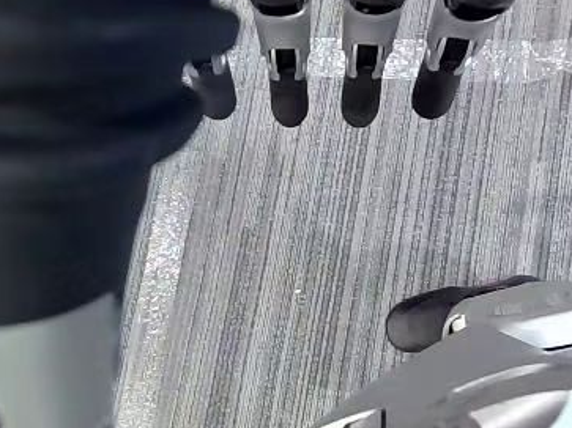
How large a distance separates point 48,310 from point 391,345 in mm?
554

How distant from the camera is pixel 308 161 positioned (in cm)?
62.5

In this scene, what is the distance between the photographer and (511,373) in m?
0.152

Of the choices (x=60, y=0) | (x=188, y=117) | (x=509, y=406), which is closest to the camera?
(x=60, y=0)

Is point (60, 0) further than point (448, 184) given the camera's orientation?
No

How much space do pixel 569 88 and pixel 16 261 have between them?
0.644m

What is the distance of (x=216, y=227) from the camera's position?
647mm

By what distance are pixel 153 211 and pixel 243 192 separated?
13.5 cm

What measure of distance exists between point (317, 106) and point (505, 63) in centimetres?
23.6

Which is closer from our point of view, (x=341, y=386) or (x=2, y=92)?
(x=2, y=92)

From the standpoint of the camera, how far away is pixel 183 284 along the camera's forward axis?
0.652m

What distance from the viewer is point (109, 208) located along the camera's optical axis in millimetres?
66

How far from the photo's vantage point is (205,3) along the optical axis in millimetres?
62

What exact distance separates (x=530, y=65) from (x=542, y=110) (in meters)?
0.059

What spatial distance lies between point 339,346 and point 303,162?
23.8 centimetres

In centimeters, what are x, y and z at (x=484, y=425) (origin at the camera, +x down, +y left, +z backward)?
(5.5, -5.1, -12.6)

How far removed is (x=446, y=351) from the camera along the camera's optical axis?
0.208m

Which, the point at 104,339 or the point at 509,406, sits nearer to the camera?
the point at 104,339

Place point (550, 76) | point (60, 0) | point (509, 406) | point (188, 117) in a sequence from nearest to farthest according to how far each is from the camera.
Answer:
point (60, 0) < point (188, 117) < point (509, 406) < point (550, 76)

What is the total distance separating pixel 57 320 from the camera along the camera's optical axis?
0.067 metres

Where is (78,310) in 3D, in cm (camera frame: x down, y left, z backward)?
(1.4, 3.0, -6.8)

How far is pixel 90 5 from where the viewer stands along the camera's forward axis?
51mm

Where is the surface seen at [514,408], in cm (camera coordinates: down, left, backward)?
(5.1, -6.0, -12.8)
